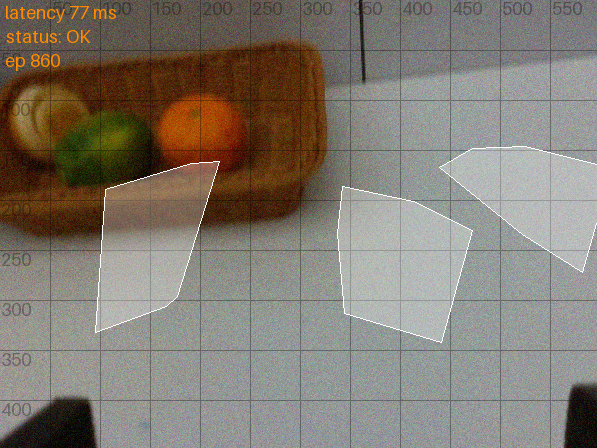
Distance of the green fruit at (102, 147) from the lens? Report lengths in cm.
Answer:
Looks like 52.0 centimeters.
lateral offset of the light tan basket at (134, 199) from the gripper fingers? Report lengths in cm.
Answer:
Roughly 12.8 centimeters left.
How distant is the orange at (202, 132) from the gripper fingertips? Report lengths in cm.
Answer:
It measures 44.5 centimeters.
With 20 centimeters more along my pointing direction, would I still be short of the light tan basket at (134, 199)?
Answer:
Yes
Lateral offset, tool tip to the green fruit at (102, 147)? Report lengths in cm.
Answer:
Just about 16.3 centimeters left.
